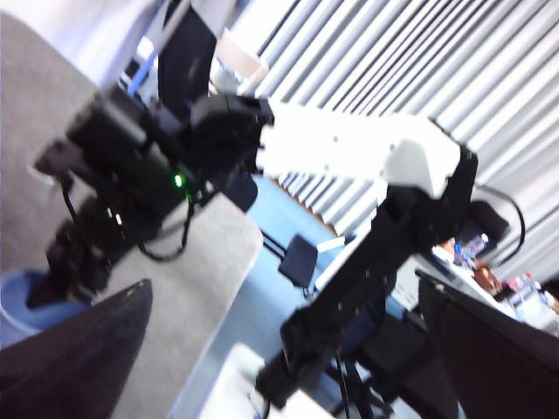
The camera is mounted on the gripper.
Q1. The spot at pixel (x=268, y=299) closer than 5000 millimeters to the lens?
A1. yes

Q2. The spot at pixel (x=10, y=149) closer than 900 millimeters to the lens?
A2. yes

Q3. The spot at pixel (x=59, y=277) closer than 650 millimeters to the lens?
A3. yes

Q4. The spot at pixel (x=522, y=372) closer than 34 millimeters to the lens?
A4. no

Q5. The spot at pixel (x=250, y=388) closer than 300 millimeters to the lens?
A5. no

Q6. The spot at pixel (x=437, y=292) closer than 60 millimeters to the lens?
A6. no

